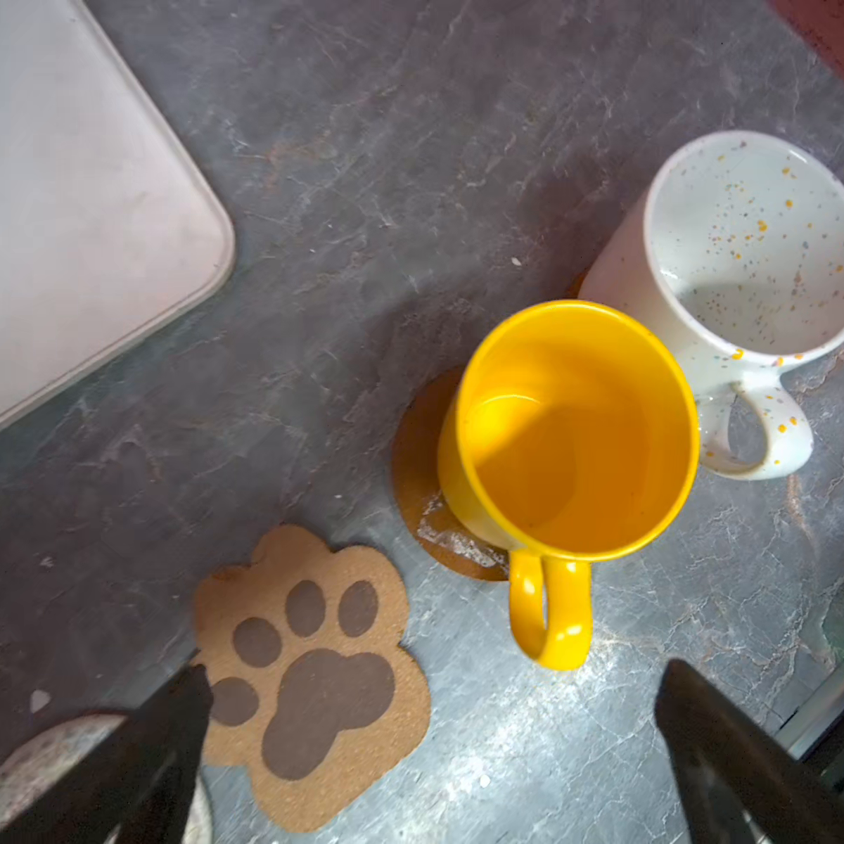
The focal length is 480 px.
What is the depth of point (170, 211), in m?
0.28
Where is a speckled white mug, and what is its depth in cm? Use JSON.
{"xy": [757, 248], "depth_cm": 22.2}
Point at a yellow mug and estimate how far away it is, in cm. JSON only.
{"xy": [567, 431], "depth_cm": 24.0}
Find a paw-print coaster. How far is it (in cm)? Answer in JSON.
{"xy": [310, 679], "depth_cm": 22.9}
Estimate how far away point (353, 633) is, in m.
0.23
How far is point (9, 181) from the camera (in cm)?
27.6
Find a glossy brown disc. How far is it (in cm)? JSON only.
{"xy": [421, 452], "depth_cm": 24.9}
